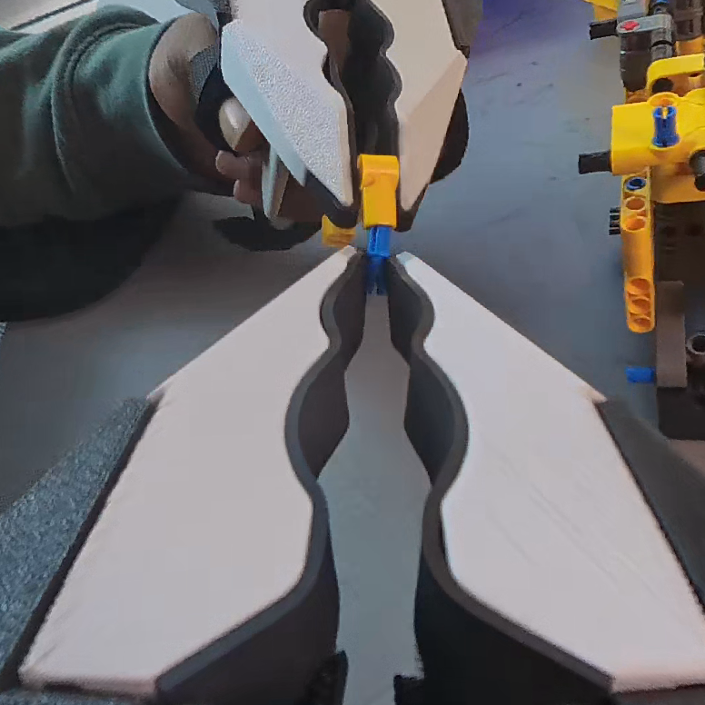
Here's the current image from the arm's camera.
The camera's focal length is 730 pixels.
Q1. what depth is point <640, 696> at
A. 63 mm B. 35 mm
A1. A.

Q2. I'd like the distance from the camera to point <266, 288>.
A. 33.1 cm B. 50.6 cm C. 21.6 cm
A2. A.

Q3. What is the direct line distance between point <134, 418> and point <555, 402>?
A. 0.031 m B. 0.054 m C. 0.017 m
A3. B.

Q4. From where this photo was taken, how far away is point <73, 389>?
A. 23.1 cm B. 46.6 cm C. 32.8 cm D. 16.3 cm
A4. C.

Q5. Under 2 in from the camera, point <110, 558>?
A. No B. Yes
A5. A.

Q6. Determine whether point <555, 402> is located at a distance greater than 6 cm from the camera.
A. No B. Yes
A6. B.

